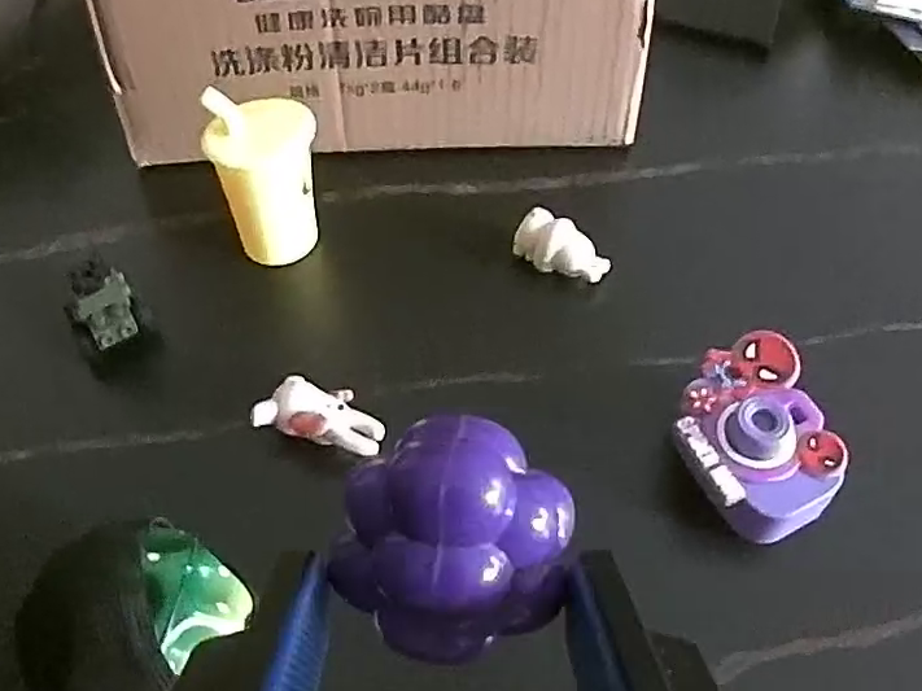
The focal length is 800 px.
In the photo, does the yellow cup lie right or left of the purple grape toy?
left
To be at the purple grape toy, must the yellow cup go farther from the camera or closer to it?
closer
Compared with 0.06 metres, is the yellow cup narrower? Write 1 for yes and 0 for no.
1
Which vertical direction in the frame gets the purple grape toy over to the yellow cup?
up
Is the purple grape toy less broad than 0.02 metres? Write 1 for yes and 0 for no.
0
